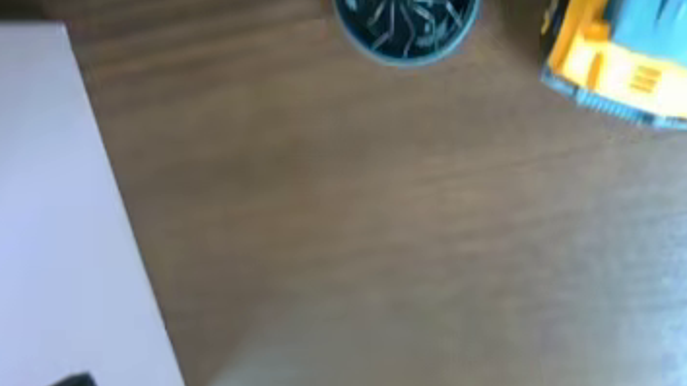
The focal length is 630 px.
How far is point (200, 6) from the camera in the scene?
259 mm

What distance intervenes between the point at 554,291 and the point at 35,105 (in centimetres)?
21.8

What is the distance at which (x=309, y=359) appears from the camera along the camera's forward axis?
0.956 ft

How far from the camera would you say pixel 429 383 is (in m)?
0.282

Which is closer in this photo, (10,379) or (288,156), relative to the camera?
(10,379)

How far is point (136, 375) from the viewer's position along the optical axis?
0.904 feet

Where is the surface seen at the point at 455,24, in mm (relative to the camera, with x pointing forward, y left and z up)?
(217, -39, 59)

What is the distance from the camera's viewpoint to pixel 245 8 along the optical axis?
255 millimetres

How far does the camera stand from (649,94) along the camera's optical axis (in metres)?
0.188

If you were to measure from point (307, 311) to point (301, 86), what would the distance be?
100 mm

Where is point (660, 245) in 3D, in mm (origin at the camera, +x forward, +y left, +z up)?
(244, -129, -21)

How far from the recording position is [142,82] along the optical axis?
0.896ft

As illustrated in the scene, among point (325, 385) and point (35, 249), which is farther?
point (325, 385)

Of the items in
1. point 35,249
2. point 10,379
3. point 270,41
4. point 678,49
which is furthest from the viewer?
point 270,41

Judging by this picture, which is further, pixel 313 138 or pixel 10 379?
pixel 313 138

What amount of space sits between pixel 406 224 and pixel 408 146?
0.033 m

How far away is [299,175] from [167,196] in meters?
0.061

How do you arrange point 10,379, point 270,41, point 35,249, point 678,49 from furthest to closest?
point 270,41
point 35,249
point 10,379
point 678,49

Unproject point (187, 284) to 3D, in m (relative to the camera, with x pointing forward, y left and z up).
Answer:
(0.294, 0.070, -0.041)

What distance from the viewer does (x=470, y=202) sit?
0.840 ft

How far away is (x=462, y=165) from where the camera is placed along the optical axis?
0.829 ft

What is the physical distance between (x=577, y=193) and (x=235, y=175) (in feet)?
0.468

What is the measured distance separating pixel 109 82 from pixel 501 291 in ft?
0.618
